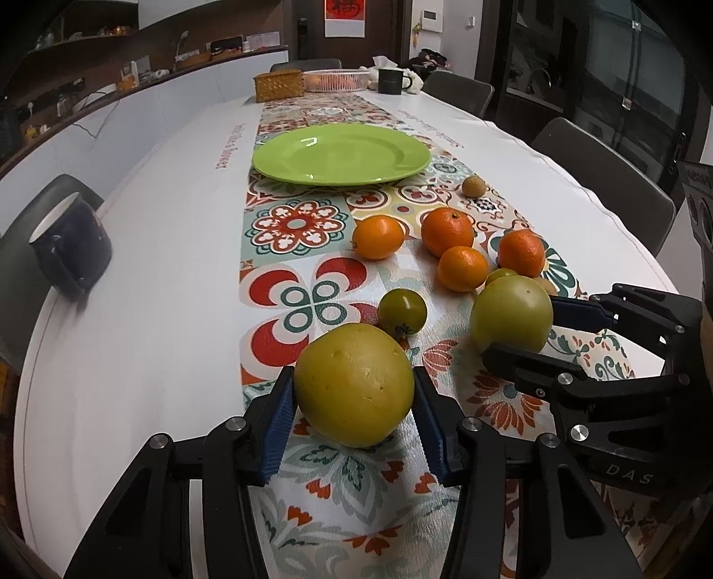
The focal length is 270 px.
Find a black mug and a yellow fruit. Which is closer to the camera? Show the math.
Black mug: at (390, 77), depth ≈ 67.7 cm
Yellow fruit: at (352, 377), depth ≈ 9.3 cm
Compare the depths: 9.3 < 67.7
Answer: yellow fruit
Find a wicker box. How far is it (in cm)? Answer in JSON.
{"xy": [276, 85], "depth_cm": 64.2}
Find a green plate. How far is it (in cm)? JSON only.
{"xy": [340, 153], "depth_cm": 32.2}
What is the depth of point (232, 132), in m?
0.45
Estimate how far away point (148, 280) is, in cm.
19.1
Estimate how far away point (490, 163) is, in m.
0.35
